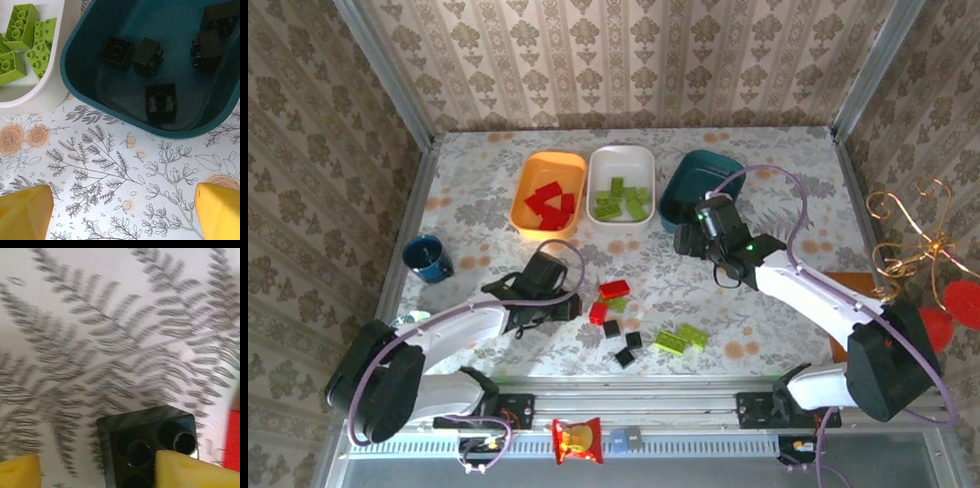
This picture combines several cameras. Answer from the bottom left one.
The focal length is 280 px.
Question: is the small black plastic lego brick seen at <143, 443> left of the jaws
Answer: no

